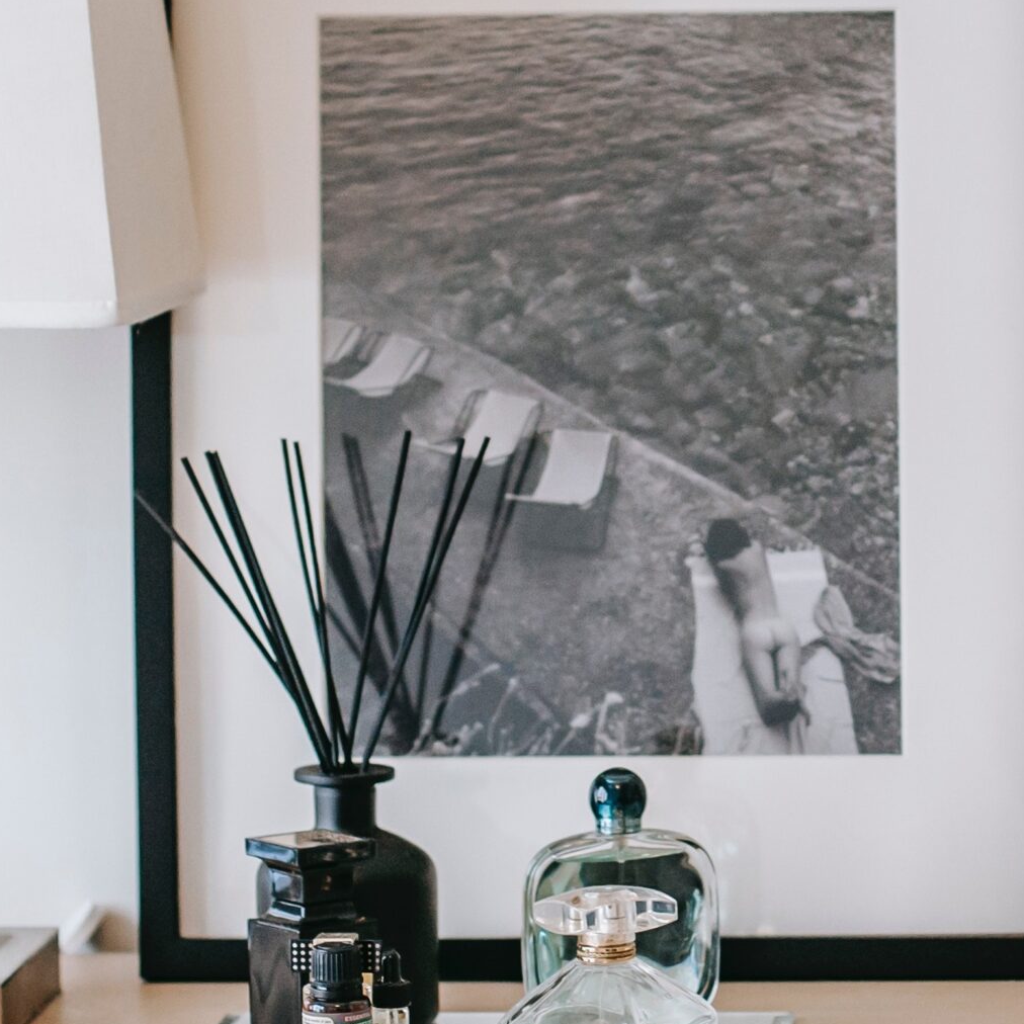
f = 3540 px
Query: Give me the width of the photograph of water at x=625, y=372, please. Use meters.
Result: Around 0.25 metres
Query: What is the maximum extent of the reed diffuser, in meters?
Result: Around 0.24 metres
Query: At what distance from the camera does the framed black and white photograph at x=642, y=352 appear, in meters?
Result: Around 1.51 metres
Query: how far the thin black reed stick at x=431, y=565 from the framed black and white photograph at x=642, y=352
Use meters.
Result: Around 0.13 metres
